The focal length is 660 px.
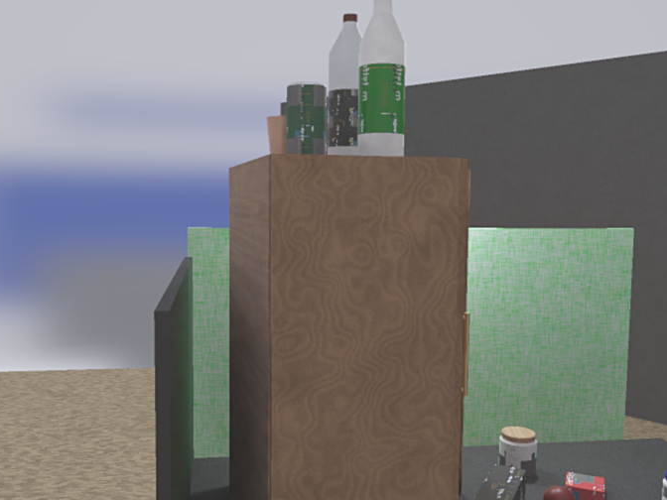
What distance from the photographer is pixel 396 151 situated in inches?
42.03

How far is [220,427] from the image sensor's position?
6.157ft

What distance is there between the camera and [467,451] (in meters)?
1.771

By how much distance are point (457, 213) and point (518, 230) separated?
994mm

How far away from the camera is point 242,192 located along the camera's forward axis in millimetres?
1254

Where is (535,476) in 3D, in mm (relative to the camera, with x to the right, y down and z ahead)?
(491, 553, 1624)

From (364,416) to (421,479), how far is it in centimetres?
15.0

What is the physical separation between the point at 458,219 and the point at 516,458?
816mm

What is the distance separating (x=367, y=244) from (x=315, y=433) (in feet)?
0.996

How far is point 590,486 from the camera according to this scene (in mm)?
1508

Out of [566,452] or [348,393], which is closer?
[348,393]

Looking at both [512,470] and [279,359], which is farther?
[512,470]

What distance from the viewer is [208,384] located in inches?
73.25

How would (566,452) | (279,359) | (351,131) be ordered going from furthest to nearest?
1. (566,452)
2. (351,131)
3. (279,359)

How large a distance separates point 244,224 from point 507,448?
88.2 centimetres

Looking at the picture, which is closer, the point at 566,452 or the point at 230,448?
the point at 230,448

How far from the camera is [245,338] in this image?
1.236m

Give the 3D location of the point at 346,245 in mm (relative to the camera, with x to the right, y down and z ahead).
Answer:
(20, -7, 1009)

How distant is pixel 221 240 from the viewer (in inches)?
72.20

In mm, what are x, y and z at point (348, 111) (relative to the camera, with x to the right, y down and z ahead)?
(31, -280, 1330)

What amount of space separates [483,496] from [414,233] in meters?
0.633

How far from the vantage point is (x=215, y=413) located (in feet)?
6.138

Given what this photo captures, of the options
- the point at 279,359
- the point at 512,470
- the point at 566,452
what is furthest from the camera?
the point at 566,452
